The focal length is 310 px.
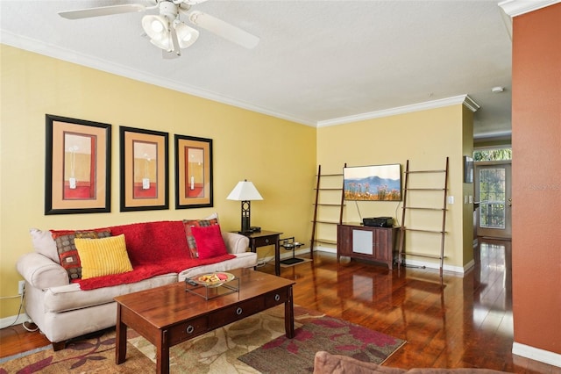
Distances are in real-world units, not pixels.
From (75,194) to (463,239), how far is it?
522 centimetres

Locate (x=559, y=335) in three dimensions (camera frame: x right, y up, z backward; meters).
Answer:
(1.99, -1.06, -2.22)

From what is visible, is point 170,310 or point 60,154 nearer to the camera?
point 170,310

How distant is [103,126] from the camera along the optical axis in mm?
3473

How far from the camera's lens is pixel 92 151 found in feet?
11.1

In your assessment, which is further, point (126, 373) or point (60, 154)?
point (60, 154)

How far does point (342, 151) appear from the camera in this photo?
20.0 feet

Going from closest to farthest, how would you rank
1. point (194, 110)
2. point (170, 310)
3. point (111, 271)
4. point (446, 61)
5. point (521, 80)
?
point (170, 310)
point (521, 80)
point (111, 271)
point (446, 61)
point (194, 110)

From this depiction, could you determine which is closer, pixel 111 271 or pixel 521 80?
pixel 521 80

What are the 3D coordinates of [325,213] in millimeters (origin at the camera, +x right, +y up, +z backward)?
(920, -545, -6340)

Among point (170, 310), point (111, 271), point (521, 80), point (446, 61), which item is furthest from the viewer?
point (446, 61)

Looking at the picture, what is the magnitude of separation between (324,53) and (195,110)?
6.61ft

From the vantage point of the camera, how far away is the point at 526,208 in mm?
2371

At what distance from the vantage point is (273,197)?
5512 mm

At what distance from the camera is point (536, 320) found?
91.1 inches

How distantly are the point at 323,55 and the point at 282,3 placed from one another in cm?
102

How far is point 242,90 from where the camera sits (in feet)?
14.6

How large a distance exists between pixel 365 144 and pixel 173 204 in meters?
3.58

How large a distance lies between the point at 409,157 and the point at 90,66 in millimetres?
4727

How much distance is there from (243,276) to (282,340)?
62 cm

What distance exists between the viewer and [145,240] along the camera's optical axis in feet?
11.5

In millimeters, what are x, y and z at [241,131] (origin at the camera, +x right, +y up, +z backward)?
(-623, 889, -4969)

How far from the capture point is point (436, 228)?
4.96 meters
